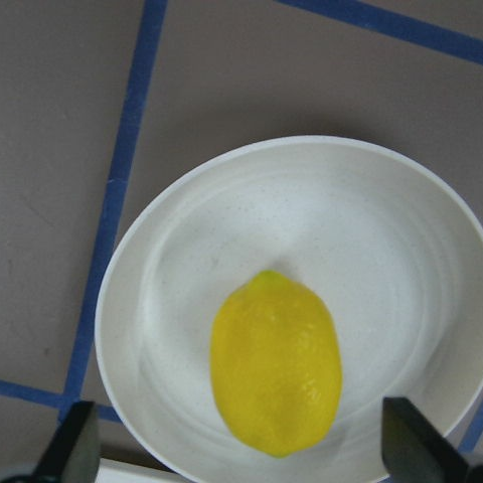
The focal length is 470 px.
The lateral correction needed for the cream plate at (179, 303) is to the left.
Depth-wise, along the approach, the smooth yellow lemon lies in front of the fingers by 1.3 inches.
In the end effector frame, the vertical misalignment between the approach axis and the smooth yellow lemon is 0.2 inches up.
Along where the gripper points, the separation between its tips and the cream plate is 3.6 inches.
I need to move sideways to line up with the smooth yellow lemon, and the move is 0.7 inches to the right.
Seen from the hand camera, aiming at the cream plate calls for a shift up.
